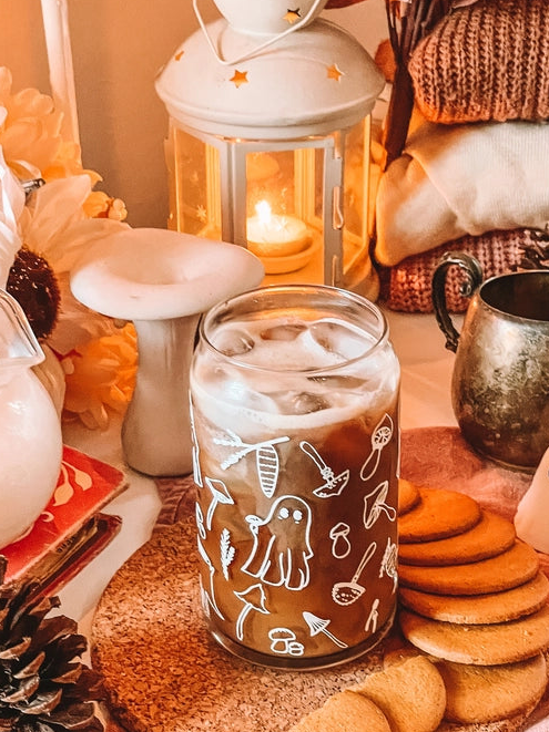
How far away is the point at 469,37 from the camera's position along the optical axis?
79 centimetres

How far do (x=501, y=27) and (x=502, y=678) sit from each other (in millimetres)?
469

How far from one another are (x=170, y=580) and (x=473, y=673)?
173 millimetres

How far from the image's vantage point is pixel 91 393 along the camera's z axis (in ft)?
2.54

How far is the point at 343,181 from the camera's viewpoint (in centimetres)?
83

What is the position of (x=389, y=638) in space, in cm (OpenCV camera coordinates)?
(6, 14, 56)

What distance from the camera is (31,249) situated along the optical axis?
70 cm

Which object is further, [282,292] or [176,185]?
[176,185]

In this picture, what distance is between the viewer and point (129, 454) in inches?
28.6

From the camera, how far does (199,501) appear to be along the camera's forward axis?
55 cm

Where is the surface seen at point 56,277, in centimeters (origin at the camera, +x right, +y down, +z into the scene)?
(-14, -6, 71)

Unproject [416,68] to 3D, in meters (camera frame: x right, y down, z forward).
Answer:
(0.10, -0.21, 0.80)

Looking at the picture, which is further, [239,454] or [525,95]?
[525,95]

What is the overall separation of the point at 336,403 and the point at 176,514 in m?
0.21

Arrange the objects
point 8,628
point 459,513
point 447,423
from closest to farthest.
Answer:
point 8,628, point 459,513, point 447,423

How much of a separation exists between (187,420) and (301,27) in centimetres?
30

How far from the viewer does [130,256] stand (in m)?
0.69

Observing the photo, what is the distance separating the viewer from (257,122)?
2.54 ft

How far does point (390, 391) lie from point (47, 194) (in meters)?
0.30

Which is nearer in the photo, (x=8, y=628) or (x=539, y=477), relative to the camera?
(x=8, y=628)

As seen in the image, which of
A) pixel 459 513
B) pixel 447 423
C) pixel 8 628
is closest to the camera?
pixel 8 628

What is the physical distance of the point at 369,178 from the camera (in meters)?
0.90

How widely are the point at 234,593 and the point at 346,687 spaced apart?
0.23ft
